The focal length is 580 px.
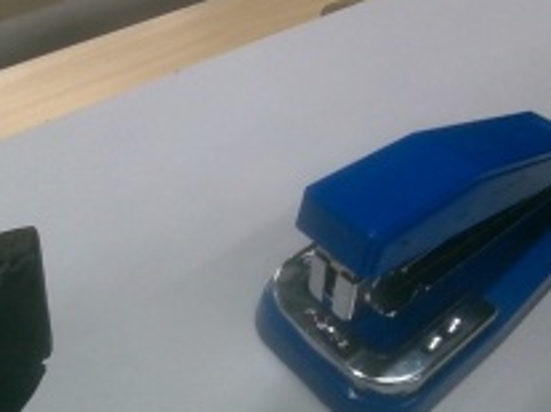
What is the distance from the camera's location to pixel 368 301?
0.496 ft

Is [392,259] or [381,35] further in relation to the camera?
[381,35]

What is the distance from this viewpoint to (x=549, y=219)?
0.192m

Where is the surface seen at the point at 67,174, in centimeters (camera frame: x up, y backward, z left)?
(1.3, -22.8, 8.3)

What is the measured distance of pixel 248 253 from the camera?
19.8 centimetres

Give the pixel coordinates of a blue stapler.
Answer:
[437,245]

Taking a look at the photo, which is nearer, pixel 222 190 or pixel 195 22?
pixel 222 190

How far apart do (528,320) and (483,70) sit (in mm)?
152

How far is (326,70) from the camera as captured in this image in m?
0.287

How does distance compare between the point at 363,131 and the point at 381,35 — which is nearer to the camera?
the point at 363,131

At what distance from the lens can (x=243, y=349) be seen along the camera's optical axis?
0.557ft

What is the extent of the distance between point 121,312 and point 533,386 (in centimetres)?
12.3

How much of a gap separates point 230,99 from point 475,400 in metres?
0.168

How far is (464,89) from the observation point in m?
0.276

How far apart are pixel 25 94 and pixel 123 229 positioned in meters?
0.152

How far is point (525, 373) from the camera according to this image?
16.5 cm

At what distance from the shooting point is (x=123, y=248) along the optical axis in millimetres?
199

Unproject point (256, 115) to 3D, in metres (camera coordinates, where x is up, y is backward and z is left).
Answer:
(0.040, -0.259, 0.009)
